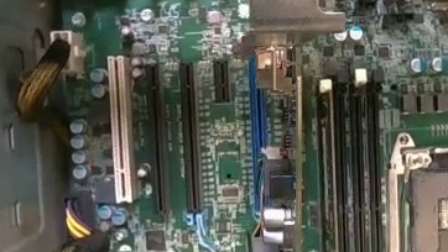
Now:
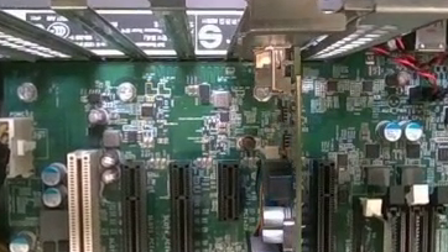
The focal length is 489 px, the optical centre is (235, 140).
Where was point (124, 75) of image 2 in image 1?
[145, 4]
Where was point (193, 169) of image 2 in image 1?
[197, 69]
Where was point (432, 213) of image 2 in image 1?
[374, 94]
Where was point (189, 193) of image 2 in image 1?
[194, 85]
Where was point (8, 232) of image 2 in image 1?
[67, 120]
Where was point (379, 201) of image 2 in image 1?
[329, 81]
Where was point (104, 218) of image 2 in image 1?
[135, 107]
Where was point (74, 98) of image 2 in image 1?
[111, 22]
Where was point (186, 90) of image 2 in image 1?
[189, 13]
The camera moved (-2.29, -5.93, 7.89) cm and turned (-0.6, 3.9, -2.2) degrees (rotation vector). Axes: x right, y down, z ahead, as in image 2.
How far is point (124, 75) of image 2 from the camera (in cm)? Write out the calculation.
Same point in image 1: (145, 4)
Lens distortion: small
Without the rotation = (145, 4) rotated by (0.6, -3.9, 2.2) degrees = (115, -8)
Parallax in y = -8 - 75 = -83 px
Pixels from centre = -8 - 140 = -148 px
Depth = (focal length · move down - pixels from centre · move ahead) / parallax = (489 · (-5.93) - (-148) · 7.89) / (-83) = (-2899.77 - (-1167.72)) / (-83) = -1732.05 / (-83) = 20.9 cm
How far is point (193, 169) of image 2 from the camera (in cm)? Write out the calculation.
Same point in image 1: (197, 69)
Lens distortion: small
Without the rotation = (197, 69) rotated by (0.6, -3.9, 2.2) degrees = (166, 61)
Parallax in y = 61 - 169 = -108 px
Pixels from centre = 61 - 140 = -79 px
Depth = (focal length · move down - pixels from centre · move ahead) / parallax = (489 · (-5.93) - (-79) · 7.89) / (-108) = (-2899.77 - (-623.31)) / (-108) = -2276.46 / (-108) = 21.1 cm
